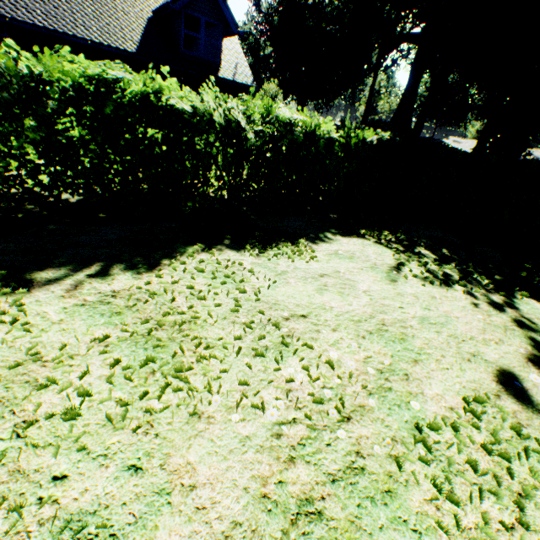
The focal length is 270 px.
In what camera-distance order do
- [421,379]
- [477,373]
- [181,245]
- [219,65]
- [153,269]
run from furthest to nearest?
[219,65], [181,245], [153,269], [477,373], [421,379]

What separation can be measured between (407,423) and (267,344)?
144cm

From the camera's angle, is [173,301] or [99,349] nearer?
[99,349]

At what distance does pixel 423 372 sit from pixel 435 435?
2.37 feet

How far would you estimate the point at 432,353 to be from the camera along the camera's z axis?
317 cm

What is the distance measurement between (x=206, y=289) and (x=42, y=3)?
1394cm

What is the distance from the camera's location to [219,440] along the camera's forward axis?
78.9 inches

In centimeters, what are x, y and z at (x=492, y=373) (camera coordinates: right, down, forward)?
(252, 117, 307)

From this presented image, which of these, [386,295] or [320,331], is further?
[386,295]

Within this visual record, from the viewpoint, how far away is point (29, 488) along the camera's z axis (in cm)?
167

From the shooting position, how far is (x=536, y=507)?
1.98 m

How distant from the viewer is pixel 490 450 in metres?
2.24

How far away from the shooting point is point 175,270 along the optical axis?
3.68 metres

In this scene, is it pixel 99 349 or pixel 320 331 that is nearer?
pixel 99 349

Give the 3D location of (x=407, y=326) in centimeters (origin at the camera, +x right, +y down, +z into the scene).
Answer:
(180, 74, 353)

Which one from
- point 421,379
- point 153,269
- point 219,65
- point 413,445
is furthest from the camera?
point 219,65

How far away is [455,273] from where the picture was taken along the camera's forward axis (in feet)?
17.9

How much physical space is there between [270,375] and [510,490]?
201cm

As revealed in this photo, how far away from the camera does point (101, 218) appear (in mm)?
4836

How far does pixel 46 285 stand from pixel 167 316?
1.44 meters

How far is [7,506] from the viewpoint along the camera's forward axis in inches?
62.5

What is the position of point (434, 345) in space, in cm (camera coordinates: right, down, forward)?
(202, 92, 330)

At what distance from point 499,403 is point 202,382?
9.73 ft
